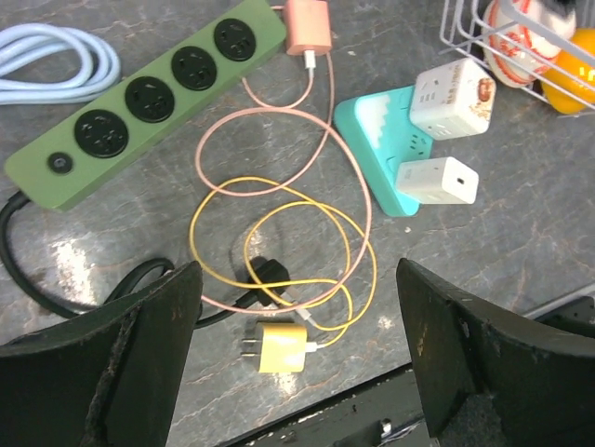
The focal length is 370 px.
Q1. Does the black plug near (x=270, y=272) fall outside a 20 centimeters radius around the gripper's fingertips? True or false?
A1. False.

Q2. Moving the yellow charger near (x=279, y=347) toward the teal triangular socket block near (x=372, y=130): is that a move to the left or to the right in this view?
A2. Right.

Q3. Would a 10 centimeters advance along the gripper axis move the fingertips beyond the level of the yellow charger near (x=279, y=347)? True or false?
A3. True.

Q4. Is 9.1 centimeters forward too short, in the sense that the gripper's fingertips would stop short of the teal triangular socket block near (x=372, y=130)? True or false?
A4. True.

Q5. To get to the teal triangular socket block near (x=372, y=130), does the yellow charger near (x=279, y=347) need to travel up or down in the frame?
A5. Up.

